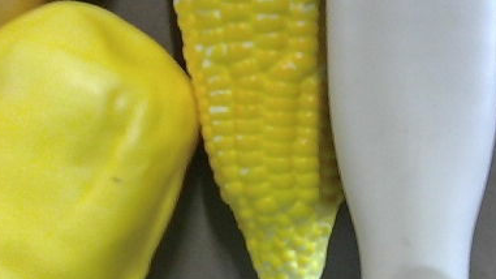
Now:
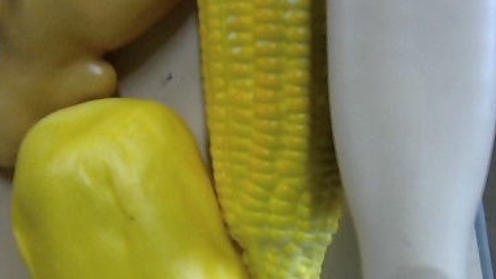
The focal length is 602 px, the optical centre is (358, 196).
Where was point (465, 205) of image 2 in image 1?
moved
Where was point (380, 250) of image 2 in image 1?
moved
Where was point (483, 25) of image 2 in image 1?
moved
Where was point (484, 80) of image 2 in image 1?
moved
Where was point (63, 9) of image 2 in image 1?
out of view
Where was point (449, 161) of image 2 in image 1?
moved
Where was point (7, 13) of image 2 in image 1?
out of view
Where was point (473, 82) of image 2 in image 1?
moved
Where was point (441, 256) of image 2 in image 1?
moved
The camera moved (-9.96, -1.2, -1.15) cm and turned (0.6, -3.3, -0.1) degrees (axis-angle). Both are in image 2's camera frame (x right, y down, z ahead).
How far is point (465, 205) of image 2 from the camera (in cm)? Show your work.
Same point in image 1: it moved, so can't triangulate
Depth by eye ≈ 13.1 cm
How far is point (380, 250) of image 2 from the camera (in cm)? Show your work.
Same point in image 1: it moved, so can't triangulate
Depth by eye ≈ 13.0 cm
